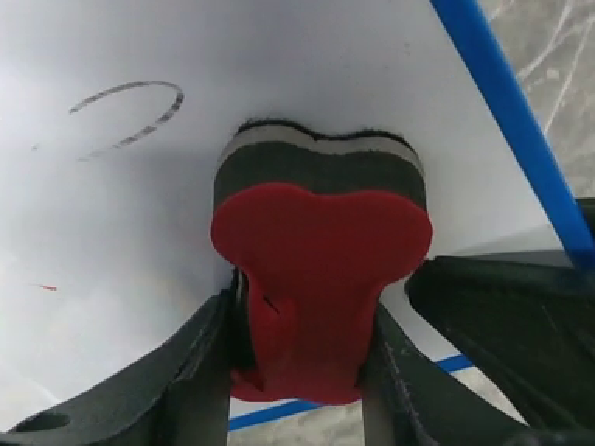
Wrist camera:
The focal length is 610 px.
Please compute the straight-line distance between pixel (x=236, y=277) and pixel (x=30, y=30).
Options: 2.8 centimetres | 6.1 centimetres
6.1 centimetres
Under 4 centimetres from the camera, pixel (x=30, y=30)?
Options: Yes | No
No
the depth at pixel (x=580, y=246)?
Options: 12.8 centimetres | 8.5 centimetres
12.8 centimetres
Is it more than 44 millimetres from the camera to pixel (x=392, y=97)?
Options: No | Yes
Yes
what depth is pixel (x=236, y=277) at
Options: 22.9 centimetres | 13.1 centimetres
13.1 centimetres
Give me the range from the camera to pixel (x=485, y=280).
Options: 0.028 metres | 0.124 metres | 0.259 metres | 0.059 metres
0.124 metres
